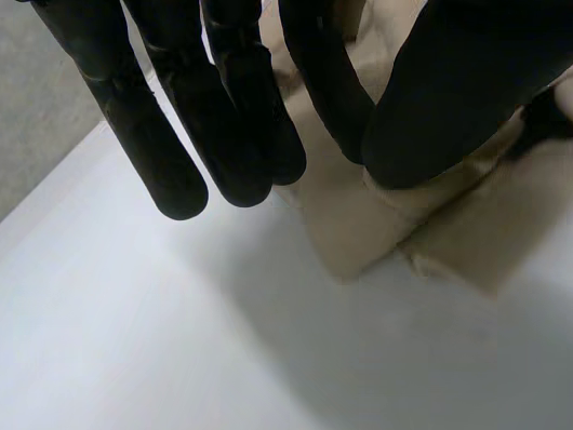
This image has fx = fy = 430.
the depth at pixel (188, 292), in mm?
About 190 millimetres

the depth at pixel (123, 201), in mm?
About 308 millimetres

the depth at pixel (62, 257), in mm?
About 310 millimetres

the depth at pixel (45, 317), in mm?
About 260 millimetres

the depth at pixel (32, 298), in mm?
About 292 millimetres

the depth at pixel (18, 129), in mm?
About 520 millimetres

